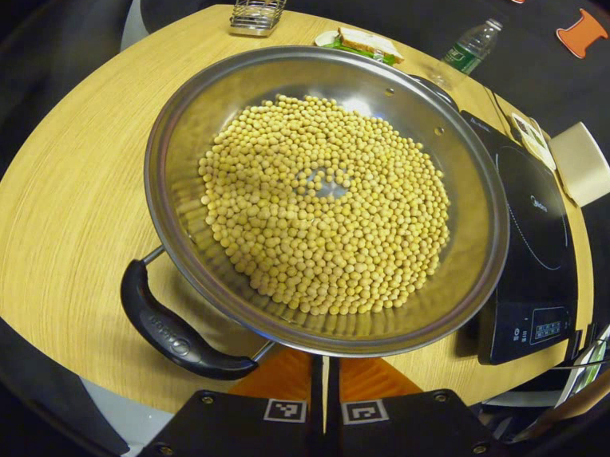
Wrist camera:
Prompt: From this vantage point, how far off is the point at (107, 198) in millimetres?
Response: 156 mm

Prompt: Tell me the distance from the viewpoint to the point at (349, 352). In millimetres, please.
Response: 98 mm

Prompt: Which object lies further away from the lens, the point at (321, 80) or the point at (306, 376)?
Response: The point at (321, 80)

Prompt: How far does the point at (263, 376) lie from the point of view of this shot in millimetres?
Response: 90 mm

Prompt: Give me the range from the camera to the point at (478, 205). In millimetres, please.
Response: 182 mm

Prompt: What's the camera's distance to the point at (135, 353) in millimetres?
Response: 124 mm

